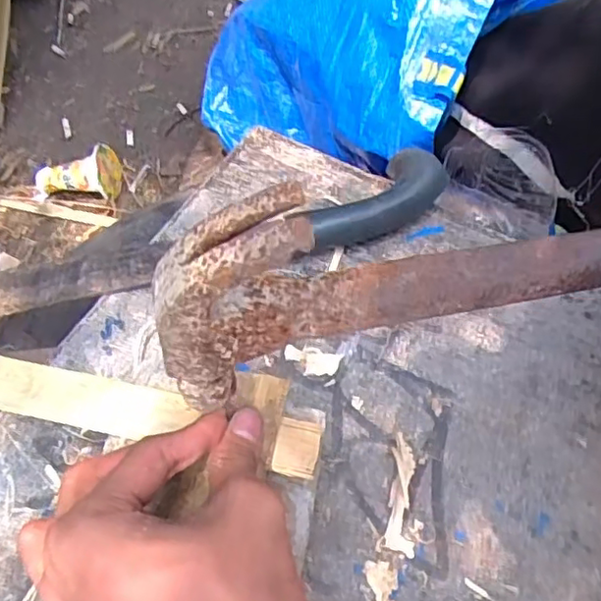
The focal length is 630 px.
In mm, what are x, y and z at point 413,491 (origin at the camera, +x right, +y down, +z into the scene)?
(66, 111, 365)

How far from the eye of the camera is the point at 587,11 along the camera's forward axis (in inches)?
18.42

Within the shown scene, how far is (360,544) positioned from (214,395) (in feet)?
0.564

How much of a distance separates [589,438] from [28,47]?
0.922m

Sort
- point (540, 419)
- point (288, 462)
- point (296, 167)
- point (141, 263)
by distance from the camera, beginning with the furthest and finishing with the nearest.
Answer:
point (296, 167)
point (141, 263)
point (540, 419)
point (288, 462)

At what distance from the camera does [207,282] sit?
16.7 centimetres

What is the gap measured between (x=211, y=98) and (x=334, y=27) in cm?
25.7

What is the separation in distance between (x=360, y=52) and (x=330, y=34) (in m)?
0.043

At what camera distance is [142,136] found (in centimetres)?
87.4

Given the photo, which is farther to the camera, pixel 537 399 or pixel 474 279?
pixel 537 399

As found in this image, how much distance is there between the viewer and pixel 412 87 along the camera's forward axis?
1.728 ft

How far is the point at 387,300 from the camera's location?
0.203 m

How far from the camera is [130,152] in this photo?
0.861 meters

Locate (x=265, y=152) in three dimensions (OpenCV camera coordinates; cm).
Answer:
(-2.8, -11.9, 50.2)

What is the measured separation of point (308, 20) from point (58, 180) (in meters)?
0.377

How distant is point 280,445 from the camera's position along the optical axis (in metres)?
0.290

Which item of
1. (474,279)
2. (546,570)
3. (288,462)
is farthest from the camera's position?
(546,570)

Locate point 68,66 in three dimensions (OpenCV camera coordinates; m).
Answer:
(-0.346, -0.349, 0.931)

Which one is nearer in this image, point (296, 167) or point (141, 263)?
point (141, 263)

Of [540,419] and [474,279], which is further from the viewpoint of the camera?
[540,419]

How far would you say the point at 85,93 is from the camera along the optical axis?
90.4cm

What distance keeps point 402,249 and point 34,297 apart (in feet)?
0.853

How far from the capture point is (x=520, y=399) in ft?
1.295
